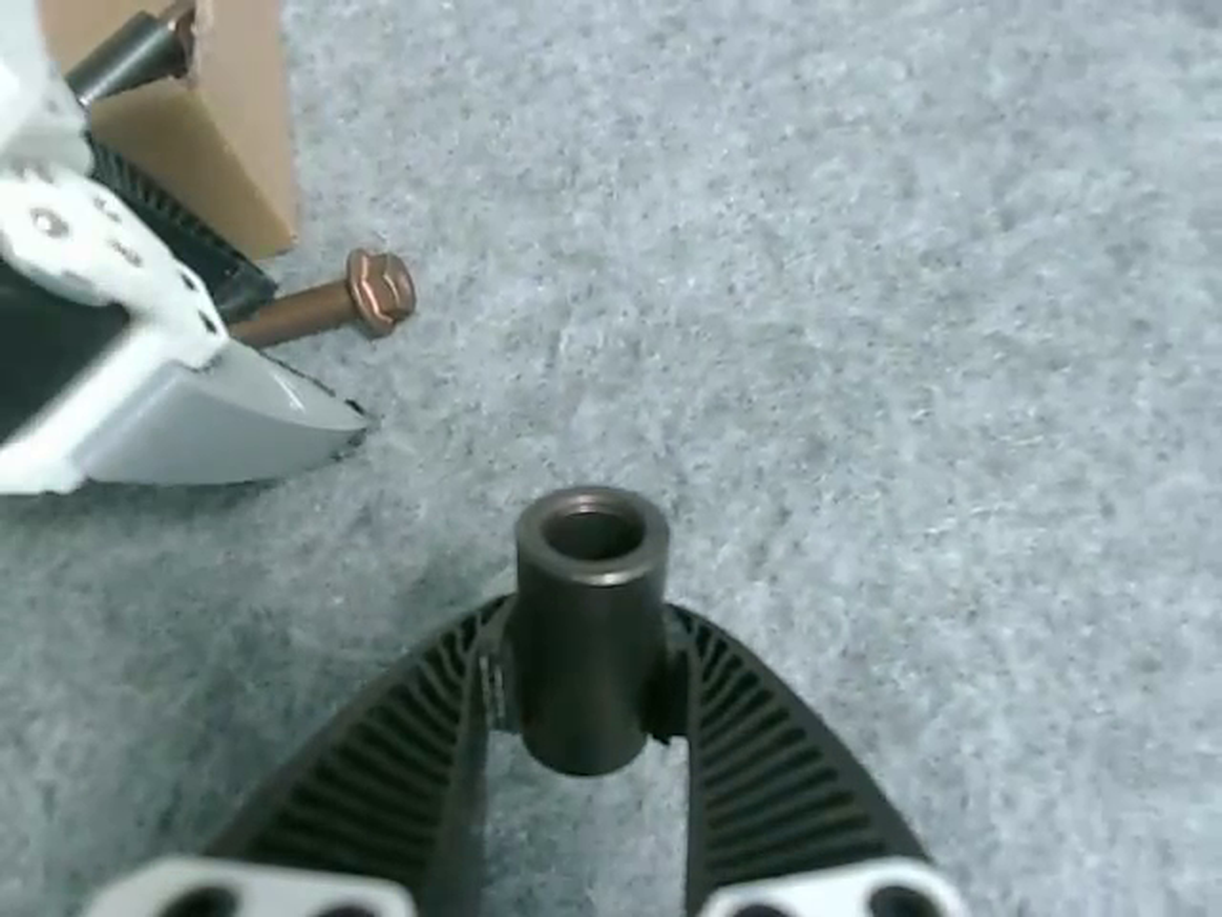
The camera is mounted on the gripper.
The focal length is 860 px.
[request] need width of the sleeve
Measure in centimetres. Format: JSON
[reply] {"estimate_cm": 2.1}
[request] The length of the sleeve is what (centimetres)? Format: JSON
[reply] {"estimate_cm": 4.1}
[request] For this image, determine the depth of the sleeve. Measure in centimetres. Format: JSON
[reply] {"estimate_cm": 10.5}
